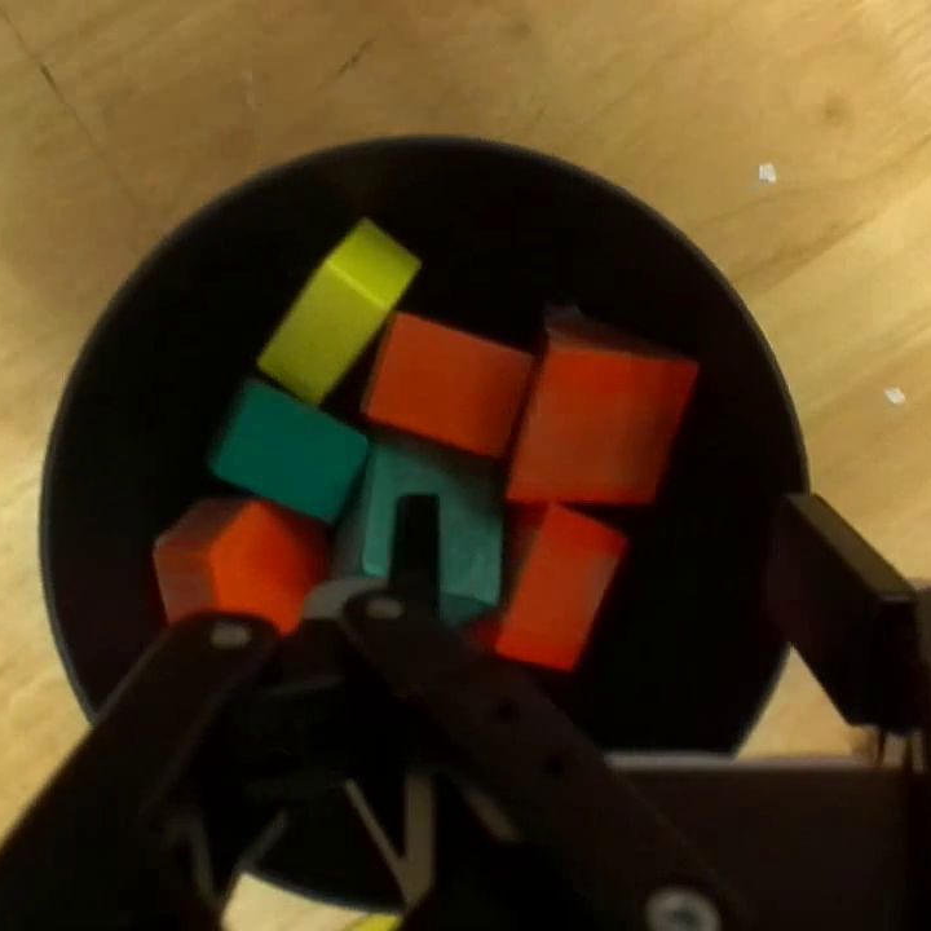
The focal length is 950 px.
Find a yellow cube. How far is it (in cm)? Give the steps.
Pixel: (339, 310)
Endpoints: (284, 388), (391, 238)
Size in the image = sqrt((391 - 284)^2 + (388 - 238)^2) = 184 px
True size ≈ 4.4 cm
Distance from the camera = focal length * true size / size in the image = 950 * 4.4 / 184 = 22.7 cm
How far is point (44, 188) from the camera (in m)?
0.258
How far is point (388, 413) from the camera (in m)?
0.232
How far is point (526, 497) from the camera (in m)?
0.231
